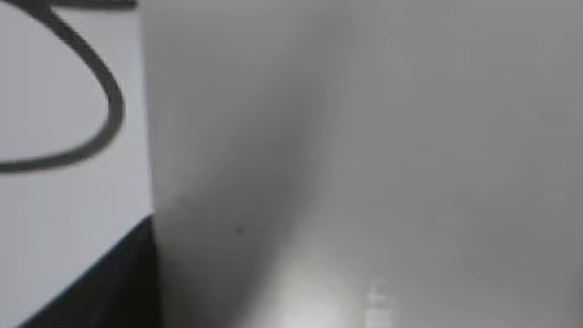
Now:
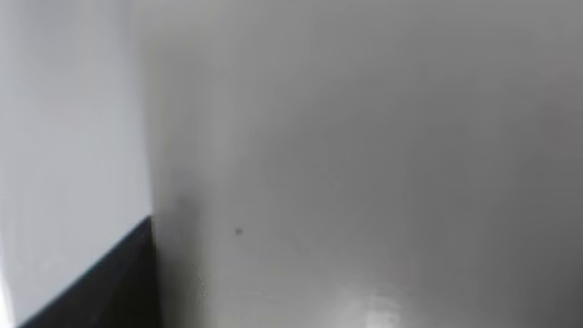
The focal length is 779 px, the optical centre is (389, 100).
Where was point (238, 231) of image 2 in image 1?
moved
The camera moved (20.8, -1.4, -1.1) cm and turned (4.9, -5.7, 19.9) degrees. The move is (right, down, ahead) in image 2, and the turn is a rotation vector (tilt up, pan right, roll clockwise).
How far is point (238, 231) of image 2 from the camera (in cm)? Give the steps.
In image 1: it moved, so can't triangulate
Depth by eye ≈ 9.9 cm
